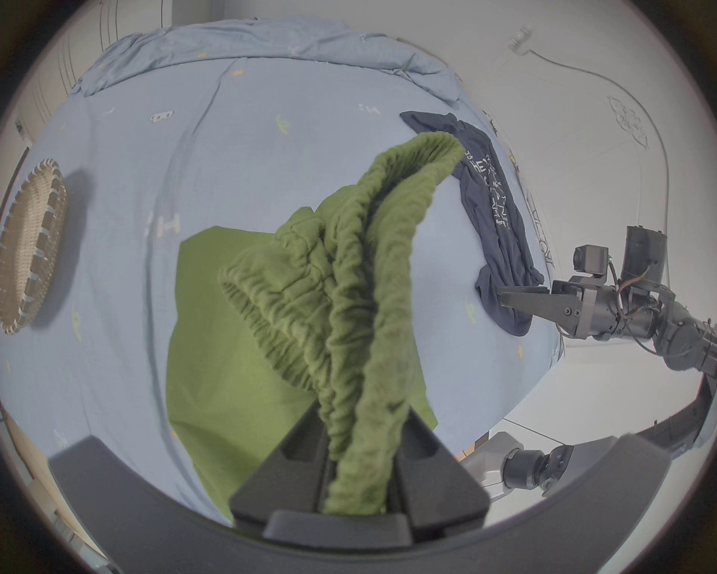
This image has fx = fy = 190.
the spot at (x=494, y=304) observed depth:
33 cm
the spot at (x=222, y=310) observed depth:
16 cm
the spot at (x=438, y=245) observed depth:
31 cm
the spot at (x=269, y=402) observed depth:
15 cm
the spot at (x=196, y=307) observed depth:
15 cm
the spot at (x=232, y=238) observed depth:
18 cm
